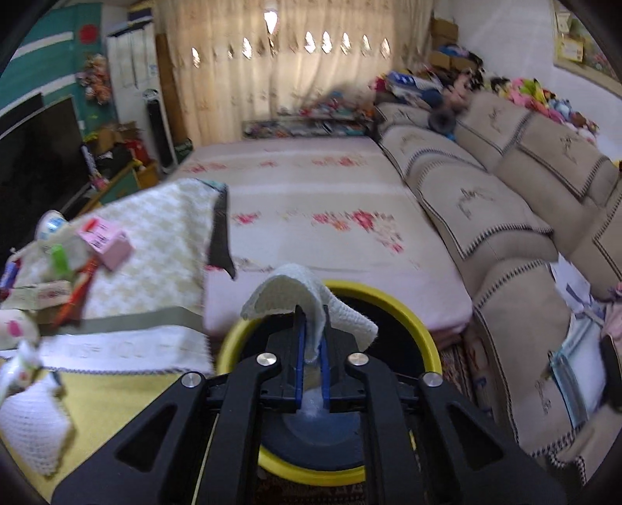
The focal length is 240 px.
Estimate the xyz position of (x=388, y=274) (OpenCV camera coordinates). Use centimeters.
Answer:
(31.0, 8.1, 89.7)

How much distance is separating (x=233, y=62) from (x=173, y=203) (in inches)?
98.76

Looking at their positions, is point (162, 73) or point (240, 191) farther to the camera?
point (162, 73)

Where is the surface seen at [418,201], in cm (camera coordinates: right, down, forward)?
(64.0, -30.7, 126.9)

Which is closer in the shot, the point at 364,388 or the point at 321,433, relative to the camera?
the point at 364,388

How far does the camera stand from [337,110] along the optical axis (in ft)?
6.807

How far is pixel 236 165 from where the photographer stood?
5.522 ft

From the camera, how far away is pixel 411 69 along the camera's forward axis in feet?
5.941

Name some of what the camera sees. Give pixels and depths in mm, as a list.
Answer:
- white paper towel [307,291]: 105 mm
- yellow-rimmed trash bin [412,323]: 245 mm

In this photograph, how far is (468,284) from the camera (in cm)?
79.2

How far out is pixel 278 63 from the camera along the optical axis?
1.907 meters

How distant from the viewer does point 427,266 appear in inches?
36.21

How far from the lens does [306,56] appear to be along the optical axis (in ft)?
6.075

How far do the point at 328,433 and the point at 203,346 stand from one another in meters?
0.308

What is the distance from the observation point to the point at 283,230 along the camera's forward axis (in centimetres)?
110.0

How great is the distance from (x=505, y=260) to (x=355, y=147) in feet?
5.279

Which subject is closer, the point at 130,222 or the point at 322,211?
the point at 130,222

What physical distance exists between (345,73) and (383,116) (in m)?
0.813
